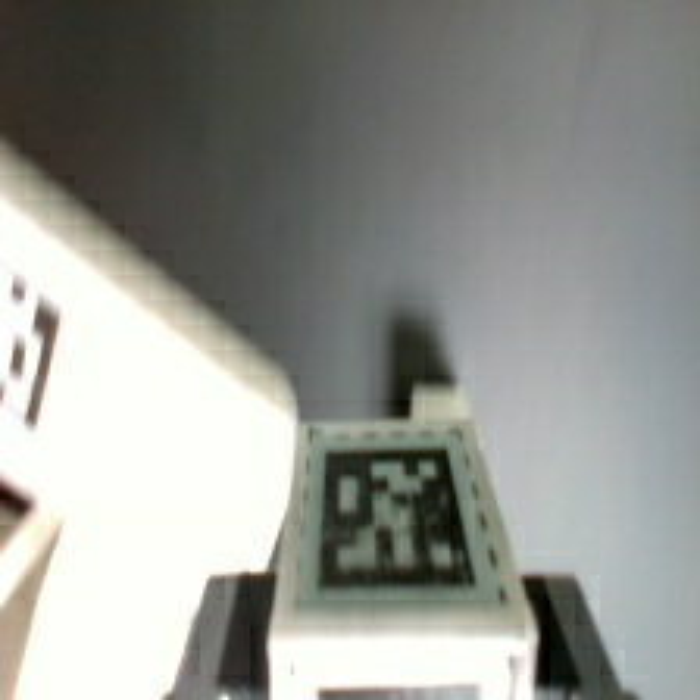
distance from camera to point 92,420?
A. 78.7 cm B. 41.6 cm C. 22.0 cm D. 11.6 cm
D.
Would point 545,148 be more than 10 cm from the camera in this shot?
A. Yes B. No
A.
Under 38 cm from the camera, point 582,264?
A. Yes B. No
A.
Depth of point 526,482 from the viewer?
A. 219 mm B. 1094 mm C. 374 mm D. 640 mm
A.
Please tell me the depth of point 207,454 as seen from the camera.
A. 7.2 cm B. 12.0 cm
B.
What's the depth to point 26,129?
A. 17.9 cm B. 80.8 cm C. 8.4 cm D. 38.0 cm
A.
